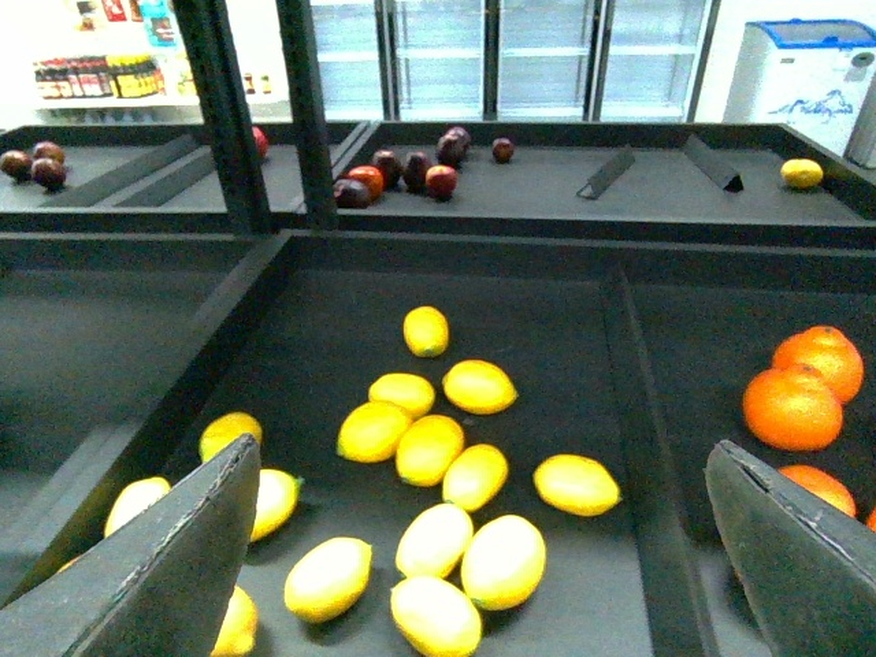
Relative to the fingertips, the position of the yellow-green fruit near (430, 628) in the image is lower.
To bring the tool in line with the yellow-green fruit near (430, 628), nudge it left.
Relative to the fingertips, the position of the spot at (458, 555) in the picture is lower.
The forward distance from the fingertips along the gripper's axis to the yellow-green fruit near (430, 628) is 174 mm.
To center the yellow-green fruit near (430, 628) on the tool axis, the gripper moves 15 mm to the left and 338 mm down.
